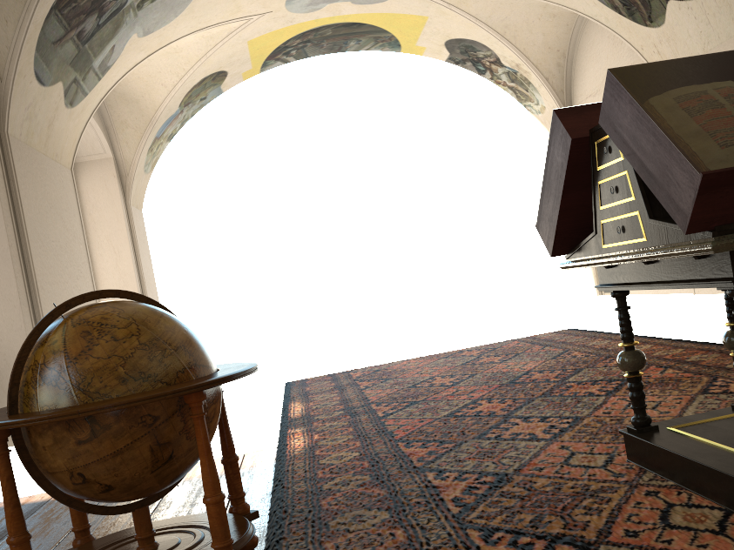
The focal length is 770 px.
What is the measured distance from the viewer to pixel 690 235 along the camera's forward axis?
300 centimetres

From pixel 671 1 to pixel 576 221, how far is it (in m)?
10.8

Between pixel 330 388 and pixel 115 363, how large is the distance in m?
7.02

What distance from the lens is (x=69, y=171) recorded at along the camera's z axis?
1367 cm

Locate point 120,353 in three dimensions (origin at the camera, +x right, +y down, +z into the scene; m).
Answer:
(-1.01, 0.32, 3.18)

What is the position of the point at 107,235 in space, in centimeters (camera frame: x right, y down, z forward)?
(-599, -90, 1809)

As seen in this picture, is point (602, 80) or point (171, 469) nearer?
point (171, 469)

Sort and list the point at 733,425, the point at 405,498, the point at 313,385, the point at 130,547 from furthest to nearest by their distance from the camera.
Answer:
the point at 313,385, the point at 405,498, the point at 733,425, the point at 130,547

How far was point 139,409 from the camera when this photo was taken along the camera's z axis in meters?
3.13

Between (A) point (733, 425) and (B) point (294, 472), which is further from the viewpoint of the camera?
(B) point (294, 472)

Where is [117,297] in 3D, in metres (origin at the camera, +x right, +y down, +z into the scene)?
(-1.15, 0.10, 3.60)

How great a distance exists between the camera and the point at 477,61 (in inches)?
796

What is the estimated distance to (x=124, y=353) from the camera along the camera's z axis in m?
3.18

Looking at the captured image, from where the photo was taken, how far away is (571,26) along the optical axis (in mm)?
18224

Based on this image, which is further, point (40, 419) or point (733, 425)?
point (733, 425)

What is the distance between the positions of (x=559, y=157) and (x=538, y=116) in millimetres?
17644

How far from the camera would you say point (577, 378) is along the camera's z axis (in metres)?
7.37

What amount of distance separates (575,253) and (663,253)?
1.07 metres

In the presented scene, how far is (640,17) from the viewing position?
1425 cm

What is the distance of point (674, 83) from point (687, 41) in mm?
11743

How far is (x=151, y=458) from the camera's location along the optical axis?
3197 mm

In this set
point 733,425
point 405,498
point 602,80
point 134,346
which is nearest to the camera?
point 134,346

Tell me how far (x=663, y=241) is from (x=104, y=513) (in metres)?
2.69
